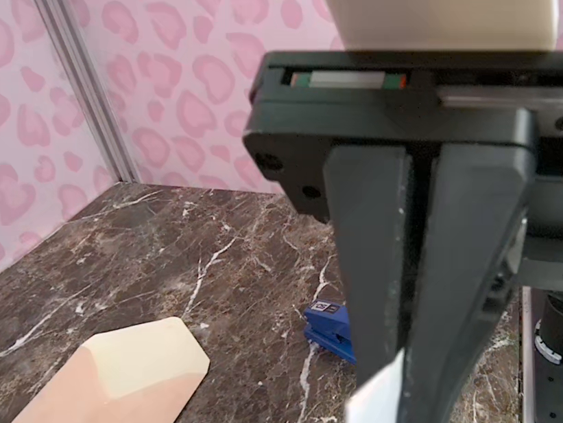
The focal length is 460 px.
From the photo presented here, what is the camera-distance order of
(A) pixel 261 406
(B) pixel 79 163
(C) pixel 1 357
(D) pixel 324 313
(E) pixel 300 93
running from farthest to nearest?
1. (B) pixel 79 163
2. (C) pixel 1 357
3. (D) pixel 324 313
4. (A) pixel 261 406
5. (E) pixel 300 93

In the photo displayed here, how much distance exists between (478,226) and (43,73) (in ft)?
2.900

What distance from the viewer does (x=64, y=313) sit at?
639 mm

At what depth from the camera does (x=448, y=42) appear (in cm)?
11.0

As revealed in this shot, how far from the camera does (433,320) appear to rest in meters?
0.089

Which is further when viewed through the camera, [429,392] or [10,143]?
[10,143]

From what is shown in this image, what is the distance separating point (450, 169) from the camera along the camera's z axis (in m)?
0.095

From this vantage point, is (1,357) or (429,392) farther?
(1,357)

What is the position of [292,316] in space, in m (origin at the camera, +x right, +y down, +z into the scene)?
(0.015, 0.117, 0.550)

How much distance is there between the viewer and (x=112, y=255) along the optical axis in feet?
2.392

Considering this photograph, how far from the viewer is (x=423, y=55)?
0.367 ft

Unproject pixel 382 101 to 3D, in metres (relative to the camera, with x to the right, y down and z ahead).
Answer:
(0.024, -0.024, 0.109)

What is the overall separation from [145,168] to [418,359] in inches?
36.68

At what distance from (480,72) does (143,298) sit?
23.05 inches

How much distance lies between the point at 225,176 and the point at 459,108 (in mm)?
822

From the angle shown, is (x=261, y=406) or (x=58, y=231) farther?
(x=58, y=231)

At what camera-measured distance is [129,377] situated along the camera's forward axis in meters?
0.521

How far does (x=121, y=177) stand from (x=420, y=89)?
0.916 meters

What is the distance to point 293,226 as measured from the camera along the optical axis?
709 millimetres

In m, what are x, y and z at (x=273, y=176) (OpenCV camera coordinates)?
(-0.001, -0.009, 0.137)

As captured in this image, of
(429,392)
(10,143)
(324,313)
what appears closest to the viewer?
(429,392)

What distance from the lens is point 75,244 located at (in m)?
0.777

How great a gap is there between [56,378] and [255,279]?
234 millimetres
